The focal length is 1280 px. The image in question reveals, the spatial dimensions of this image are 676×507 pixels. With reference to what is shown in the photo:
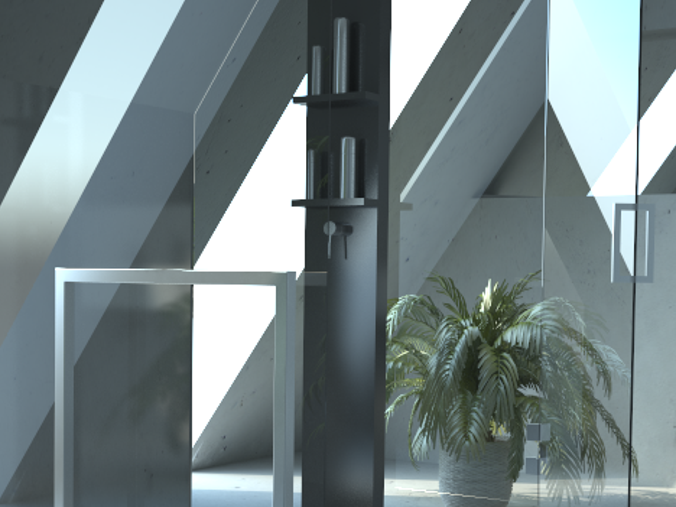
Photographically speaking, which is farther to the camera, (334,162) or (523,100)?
(334,162)

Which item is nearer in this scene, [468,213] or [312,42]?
[312,42]

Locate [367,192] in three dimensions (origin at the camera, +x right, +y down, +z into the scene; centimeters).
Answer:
(9, -17, 366)

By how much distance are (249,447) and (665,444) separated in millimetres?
3052

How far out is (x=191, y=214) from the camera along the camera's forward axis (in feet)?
9.14

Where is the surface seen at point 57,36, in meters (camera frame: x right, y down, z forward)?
(-0.65, -0.50, 3.03)

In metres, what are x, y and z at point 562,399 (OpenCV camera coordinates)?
(0.55, 0.36, 3.09)

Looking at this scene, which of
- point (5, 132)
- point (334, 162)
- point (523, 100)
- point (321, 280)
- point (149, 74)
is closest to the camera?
point (321, 280)

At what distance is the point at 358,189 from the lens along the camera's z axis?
3677 millimetres

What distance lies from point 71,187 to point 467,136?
3.71 ft

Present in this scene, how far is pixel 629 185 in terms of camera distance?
2460mm

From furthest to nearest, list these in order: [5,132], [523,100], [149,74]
[523,100], [5,132], [149,74]

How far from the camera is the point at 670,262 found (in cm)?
529

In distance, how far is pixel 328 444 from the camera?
12.2 ft

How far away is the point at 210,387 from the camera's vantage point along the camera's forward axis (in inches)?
108

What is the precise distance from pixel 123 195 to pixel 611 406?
117cm

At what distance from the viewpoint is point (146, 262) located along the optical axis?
9.37 ft

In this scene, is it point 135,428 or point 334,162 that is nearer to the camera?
point 135,428

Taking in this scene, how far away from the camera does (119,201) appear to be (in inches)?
114

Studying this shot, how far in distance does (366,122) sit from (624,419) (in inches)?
58.5

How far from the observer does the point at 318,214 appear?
2.60m

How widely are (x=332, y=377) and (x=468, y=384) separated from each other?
1.38 feet

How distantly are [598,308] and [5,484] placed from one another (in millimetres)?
1481
